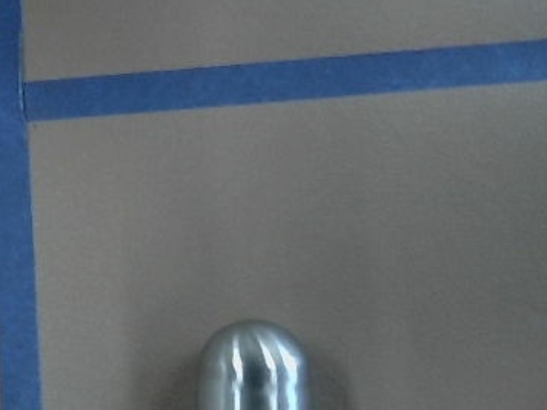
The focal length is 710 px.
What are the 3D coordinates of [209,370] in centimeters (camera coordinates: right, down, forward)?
(-1.4, 3.6, 15.3)

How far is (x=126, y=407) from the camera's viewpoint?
16.2cm

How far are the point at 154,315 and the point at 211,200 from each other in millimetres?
30

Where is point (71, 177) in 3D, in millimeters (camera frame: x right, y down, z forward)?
(-48, -7, 166)

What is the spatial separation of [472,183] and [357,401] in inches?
2.24

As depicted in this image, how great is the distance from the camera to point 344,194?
16.9cm

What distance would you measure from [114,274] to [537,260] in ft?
0.319

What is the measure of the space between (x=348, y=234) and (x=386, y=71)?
0.040m

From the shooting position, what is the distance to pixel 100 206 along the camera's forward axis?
0.543ft

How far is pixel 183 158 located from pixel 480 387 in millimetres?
86

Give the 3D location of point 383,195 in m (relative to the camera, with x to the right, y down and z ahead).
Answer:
(0.025, -0.002, 0.170)

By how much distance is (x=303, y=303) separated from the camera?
167 mm

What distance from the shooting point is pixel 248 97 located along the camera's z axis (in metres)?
0.170

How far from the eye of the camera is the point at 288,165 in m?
0.169

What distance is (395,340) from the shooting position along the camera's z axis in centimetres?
16.7

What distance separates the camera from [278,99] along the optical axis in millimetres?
170

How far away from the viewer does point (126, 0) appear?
0.170m
